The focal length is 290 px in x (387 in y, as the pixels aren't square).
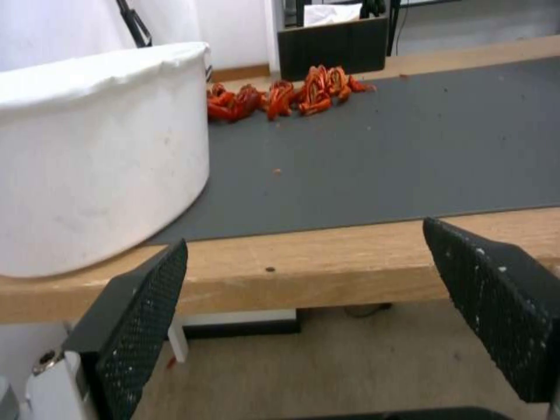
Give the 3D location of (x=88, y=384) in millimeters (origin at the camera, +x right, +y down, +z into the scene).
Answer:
(-45, 31, 67)

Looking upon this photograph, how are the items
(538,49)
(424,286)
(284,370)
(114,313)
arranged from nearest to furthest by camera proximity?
(114,313) → (424,286) → (538,49) → (284,370)

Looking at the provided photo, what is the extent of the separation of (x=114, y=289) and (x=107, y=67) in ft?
1.001

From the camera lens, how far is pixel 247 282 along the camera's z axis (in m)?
0.167

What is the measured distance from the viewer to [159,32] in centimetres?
74.6

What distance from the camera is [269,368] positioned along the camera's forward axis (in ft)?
3.497

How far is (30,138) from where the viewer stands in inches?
5.58

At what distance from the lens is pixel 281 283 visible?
0.166 meters

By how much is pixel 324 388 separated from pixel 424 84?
0.815m

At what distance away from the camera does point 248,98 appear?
0.425 meters

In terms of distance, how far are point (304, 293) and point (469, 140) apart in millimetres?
219

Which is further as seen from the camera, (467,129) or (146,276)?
(467,129)

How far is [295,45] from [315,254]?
498 millimetres

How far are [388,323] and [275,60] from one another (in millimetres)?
883

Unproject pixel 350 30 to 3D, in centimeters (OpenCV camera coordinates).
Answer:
(14.7, -28.0, 57.7)

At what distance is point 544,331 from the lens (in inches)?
2.48

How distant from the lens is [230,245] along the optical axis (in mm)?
193

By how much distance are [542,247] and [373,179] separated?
0.369 feet

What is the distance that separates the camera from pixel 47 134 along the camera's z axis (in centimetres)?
14.5

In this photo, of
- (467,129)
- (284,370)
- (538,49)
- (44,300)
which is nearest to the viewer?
(44,300)

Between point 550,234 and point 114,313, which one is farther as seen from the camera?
point 550,234

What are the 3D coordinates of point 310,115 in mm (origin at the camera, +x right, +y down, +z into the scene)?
(44, -101, 396)

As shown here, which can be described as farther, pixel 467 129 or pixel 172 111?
pixel 467 129
